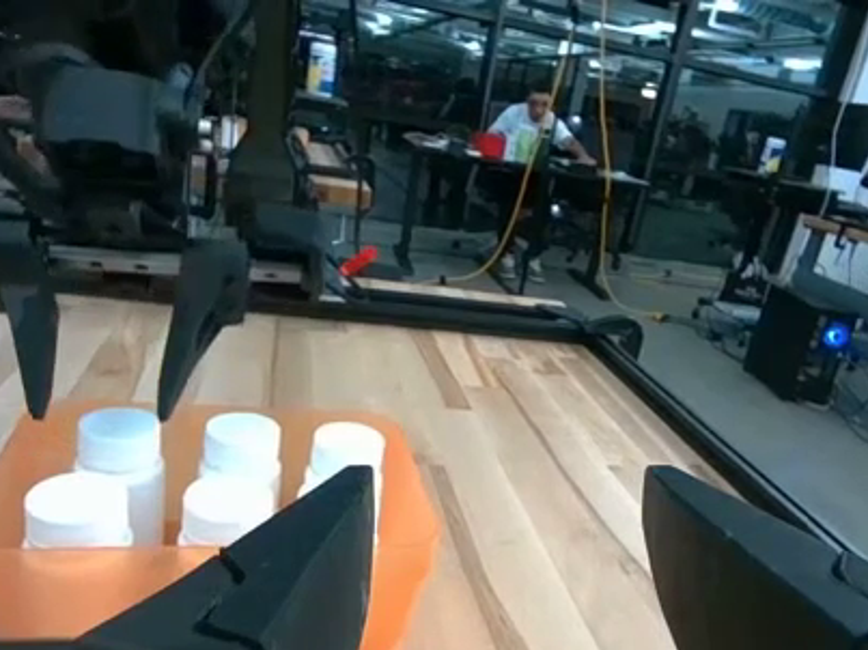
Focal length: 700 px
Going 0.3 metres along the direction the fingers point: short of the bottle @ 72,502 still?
no

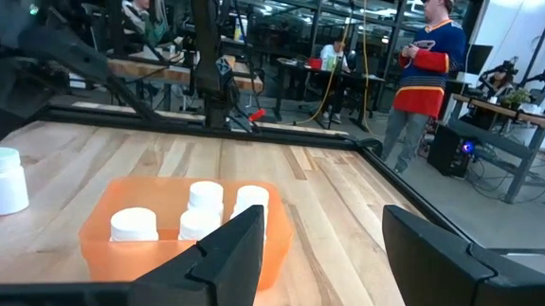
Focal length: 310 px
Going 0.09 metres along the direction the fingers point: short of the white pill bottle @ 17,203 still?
yes

